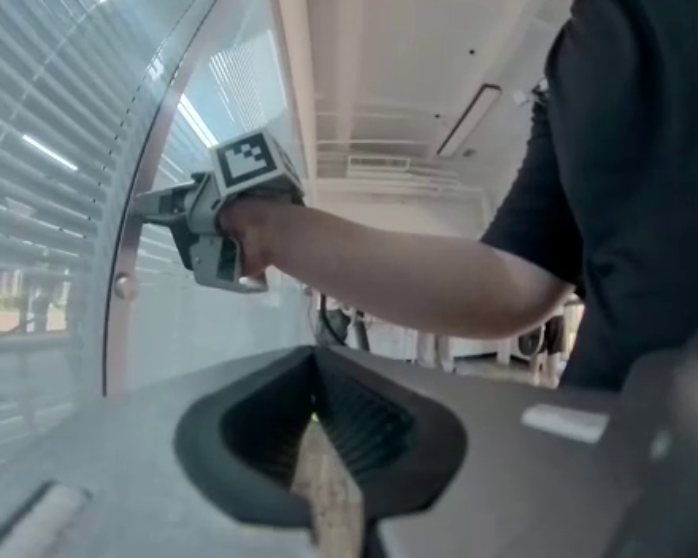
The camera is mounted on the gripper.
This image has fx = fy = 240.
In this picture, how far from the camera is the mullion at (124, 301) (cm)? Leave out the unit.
21.1
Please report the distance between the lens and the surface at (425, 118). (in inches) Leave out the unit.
108.1
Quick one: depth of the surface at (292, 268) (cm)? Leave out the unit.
22.0
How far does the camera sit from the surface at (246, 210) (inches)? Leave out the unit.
8.0
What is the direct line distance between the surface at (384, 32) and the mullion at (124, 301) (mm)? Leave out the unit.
2776
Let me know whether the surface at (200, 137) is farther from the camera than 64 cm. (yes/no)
No.
